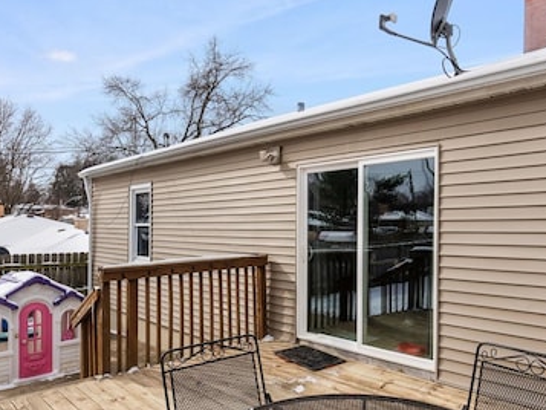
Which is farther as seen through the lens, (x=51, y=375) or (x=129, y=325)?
(x=51, y=375)

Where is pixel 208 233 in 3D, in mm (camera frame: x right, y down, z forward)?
(-823, 389, 6103)

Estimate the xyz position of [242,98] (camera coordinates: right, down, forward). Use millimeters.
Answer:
(-1299, -4658, 21433)

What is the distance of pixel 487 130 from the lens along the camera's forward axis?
3.46m

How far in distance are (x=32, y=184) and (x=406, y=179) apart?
2511cm

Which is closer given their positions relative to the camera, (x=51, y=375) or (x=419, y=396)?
(x=419, y=396)

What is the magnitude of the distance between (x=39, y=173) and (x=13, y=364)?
2176 centimetres

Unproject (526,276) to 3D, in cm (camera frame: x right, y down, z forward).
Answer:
(181, 51, 317)

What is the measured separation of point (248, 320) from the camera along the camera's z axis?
4.97 metres

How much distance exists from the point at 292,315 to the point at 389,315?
1.16 m

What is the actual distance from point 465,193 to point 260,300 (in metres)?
2.49

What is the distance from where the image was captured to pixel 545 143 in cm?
315

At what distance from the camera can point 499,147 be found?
11.1ft

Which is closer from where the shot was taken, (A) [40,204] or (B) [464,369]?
(B) [464,369]

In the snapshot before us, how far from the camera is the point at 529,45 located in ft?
14.0

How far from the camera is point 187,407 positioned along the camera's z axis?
203cm

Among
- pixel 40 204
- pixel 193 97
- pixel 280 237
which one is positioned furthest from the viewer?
pixel 40 204

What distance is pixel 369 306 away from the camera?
4.21 meters

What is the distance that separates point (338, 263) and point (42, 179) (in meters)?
24.3

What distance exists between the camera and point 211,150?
232 inches

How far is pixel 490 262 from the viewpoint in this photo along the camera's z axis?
3.37 metres

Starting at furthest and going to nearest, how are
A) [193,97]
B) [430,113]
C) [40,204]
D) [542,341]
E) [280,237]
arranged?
[40,204] > [193,97] > [280,237] > [430,113] > [542,341]

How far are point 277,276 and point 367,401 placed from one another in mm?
3069
